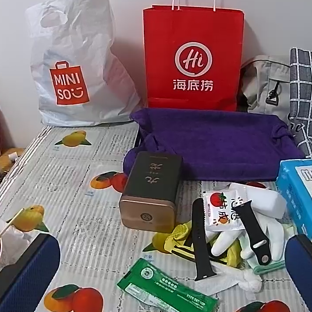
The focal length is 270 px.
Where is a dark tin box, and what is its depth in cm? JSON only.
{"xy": [151, 191], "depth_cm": 38.7}
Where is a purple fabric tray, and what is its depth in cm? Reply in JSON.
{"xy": [213, 139], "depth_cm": 60.2}
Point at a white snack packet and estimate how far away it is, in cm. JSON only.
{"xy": [221, 210], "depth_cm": 36.3}
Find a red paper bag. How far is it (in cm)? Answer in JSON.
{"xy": [193, 60], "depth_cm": 59.2}
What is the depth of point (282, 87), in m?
0.614
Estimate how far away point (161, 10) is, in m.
0.527
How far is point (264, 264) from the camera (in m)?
0.328
